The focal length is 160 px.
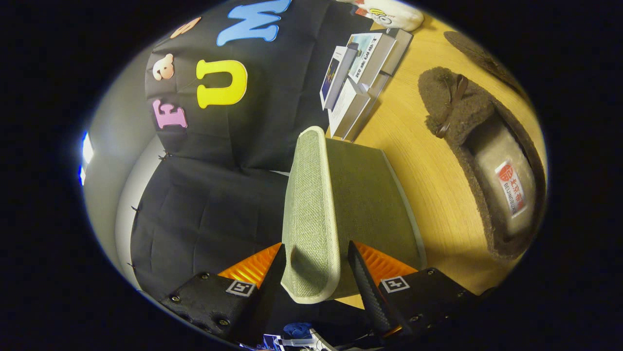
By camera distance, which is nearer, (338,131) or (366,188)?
(366,188)

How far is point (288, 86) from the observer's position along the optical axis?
613 millimetres

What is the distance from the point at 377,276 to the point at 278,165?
1.05m

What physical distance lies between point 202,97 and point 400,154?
38.40 inches

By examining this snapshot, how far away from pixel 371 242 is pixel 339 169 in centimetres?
11.3

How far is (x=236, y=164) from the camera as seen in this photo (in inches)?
41.34

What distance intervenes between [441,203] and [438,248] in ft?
0.23

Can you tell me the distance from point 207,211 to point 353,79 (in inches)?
37.89

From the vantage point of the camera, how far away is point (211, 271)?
1.768 feet

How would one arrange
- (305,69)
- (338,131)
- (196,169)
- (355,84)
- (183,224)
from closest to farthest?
(355,84), (338,131), (305,69), (183,224), (196,169)

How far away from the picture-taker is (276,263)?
0.11m

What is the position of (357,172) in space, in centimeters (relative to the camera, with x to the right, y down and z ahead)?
(6.0, -1.5, 22.2)

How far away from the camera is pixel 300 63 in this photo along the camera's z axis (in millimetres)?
506

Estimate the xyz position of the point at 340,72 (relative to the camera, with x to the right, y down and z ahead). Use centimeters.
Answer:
(6.6, -32.7, 32.0)

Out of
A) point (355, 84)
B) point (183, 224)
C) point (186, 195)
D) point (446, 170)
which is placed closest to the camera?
point (446, 170)

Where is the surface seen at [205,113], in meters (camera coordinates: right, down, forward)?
(-0.646, -0.455, 0.688)

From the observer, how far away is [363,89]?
0.29 meters

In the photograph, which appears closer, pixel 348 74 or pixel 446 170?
pixel 446 170

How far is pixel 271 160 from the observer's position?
3.366ft

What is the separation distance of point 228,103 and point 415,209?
0.93 m

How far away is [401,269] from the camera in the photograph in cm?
8.2

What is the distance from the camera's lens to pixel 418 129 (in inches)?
8.06

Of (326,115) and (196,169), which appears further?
(196,169)
